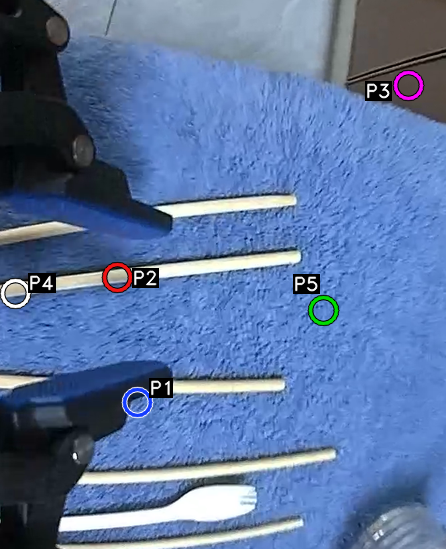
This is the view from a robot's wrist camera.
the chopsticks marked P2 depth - 171 mm
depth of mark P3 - 425 mm
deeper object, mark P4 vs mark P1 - mark P1
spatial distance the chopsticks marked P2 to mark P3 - 433 mm
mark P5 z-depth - 203 mm
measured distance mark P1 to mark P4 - 76 mm
